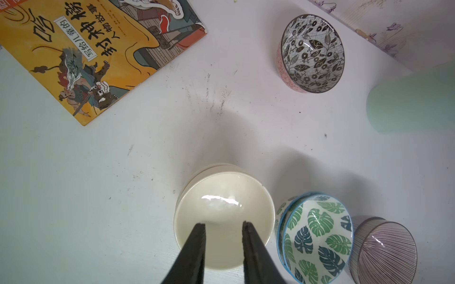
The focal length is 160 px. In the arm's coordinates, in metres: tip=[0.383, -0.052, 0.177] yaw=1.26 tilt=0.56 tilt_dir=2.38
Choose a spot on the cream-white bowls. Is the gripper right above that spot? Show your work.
Cream-white bowls: at (224, 209)
Going straight down, the gripper lands at: (197, 176)
Gap right in the image ~ 0.032 m
Gap up in the image ~ -0.036 m
Image right, in the arm's axes = (cos(yaw), sin(yaw)) = (cos(1.26), sin(1.26)) = (0.306, 0.952)
Image up, in the arm's axes = (-sin(yaw), cos(yaw)) = (-0.952, 0.306)
Move = gap right * image right + gap up * image up = 0.032 * (0.306, 0.952) + (-0.036) * (-0.952, 0.306) = (0.044, 0.019) m
Target = tip + move = (0.383, -0.052) + (0.044, 0.019) = (0.427, -0.033) m
Distance to move = sqrt(0.044**2 + 0.019**2) = 0.048 m
Lined up (within 0.02 m)? 0.048 >= 0.02, so no
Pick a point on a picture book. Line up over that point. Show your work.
Picture book: at (98, 56)
Going straight down, the gripper lands at: (197, 176)
Gap right in the image ~ -0.136 m
Gap up in the image ~ 0.165 m
Image right, in the arm's axes = (cos(yaw), sin(yaw)) = (cos(1.26), sin(1.26)) = (0.306, 0.952)
Image up, in the arm's axes = (-sin(yaw), cos(yaw)) = (-0.952, 0.306)
Move = gap right * image right + gap up * image up = -0.136 * (0.306, 0.952) + 0.165 * (-0.952, 0.306) = (-0.199, -0.079) m
Target = tip + move = (0.383, -0.052) + (-0.199, -0.079) = (0.184, -0.131) m
Distance to move = sqrt((-0.199)**2 + (-0.079)**2) = 0.214 m
Lined up before the move (within 0.02 m)? 0.214 >= 0.02, so no
